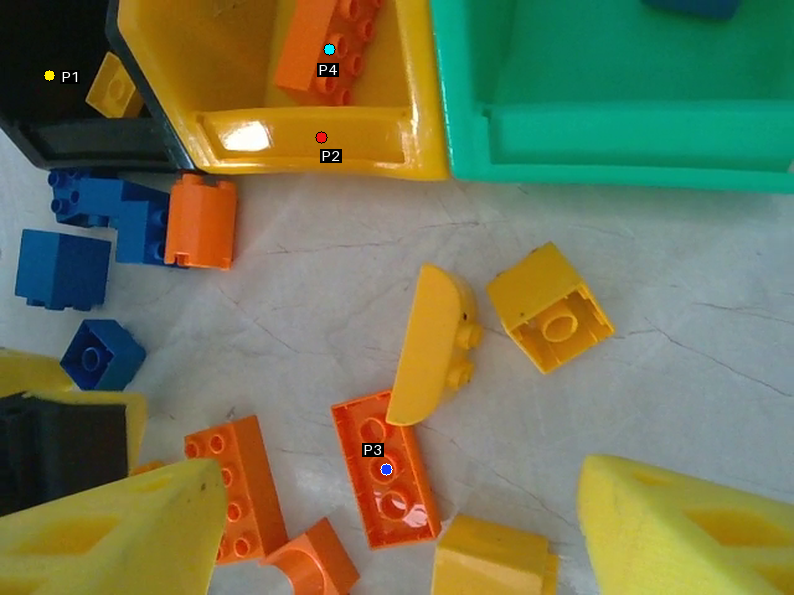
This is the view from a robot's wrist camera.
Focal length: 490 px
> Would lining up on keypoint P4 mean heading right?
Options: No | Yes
No
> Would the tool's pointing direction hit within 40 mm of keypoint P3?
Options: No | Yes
No
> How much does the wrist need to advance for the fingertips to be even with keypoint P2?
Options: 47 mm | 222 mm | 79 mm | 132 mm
132 mm
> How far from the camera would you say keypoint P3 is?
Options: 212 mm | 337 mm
212 mm
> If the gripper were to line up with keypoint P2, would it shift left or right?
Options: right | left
left
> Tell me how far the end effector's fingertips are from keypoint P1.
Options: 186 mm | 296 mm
296 mm
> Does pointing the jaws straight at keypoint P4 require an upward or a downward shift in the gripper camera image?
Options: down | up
up
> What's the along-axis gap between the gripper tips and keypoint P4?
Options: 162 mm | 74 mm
162 mm
